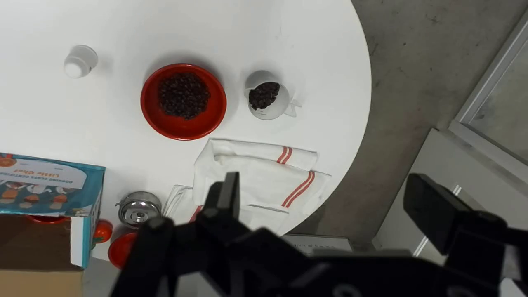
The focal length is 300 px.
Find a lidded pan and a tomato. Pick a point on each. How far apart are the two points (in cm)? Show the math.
Lidded pan: at (140, 209), depth ≈ 73.3 cm
Tomato: at (102, 231), depth ≈ 74.3 cm
Difference in the image plane ≈ 11.1 cm
Depth difference = 74.3 − 73.3 = 1.0 cm
Distance = √(difference in the image plane² + depth difference²) = √(11.1² + 1.0²) = 11.1 cm
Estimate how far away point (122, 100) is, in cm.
60.8
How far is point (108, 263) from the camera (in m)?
0.847
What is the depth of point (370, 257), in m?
0.097
